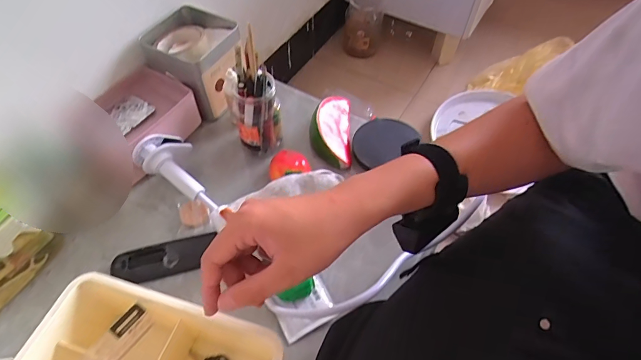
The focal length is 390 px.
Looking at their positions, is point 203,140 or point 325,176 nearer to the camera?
point 325,176

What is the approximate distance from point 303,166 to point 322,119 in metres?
0.097

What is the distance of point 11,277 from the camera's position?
0.470m

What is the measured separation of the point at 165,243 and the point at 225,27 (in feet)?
1.198

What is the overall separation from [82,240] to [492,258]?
52.7 cm

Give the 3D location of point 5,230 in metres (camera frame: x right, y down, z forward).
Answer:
(-0.359, 0.058, 0.440)

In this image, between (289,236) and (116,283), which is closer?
(289,236)

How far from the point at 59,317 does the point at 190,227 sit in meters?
0.190

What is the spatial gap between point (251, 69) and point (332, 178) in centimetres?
18.4

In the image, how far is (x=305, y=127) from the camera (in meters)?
0.678

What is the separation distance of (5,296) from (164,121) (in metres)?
0.310

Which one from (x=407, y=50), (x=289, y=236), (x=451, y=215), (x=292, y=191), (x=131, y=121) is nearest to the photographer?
(x=289, y=236)

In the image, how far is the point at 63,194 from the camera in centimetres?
52.4

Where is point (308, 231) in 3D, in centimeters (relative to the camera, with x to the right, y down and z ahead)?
(-1.0, 4.1, 30.3)

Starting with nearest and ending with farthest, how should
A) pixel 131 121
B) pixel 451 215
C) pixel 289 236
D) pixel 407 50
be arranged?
pixel 289 236, pixel 451 215, pixel 131 121, pixel 407 50

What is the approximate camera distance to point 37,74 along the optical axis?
2.239 ft

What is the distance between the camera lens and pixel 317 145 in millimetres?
621

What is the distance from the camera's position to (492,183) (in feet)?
1.287

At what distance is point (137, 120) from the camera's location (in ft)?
1.947

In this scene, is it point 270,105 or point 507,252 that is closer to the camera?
point 507,252

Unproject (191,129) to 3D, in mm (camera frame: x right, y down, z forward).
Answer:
(-216, -86, 649)

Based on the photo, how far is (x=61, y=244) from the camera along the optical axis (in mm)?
530

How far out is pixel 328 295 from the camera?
0.490 metres
